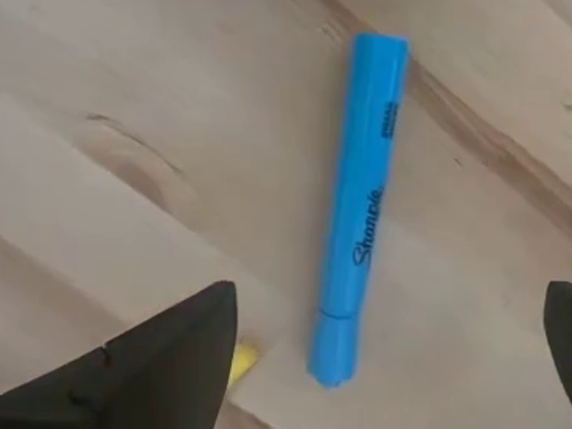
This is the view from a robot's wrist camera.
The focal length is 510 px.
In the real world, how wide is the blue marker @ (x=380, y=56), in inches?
0.6 inches
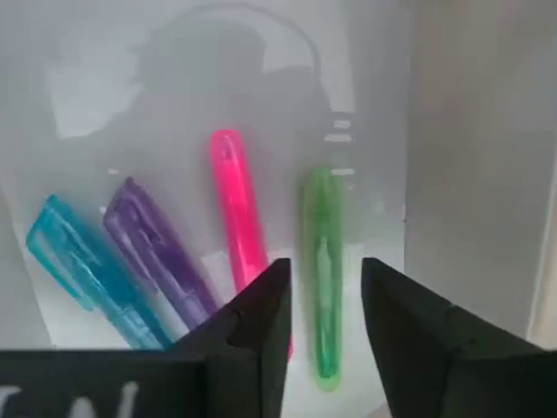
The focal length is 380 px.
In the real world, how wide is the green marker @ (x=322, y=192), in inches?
0.5 inches
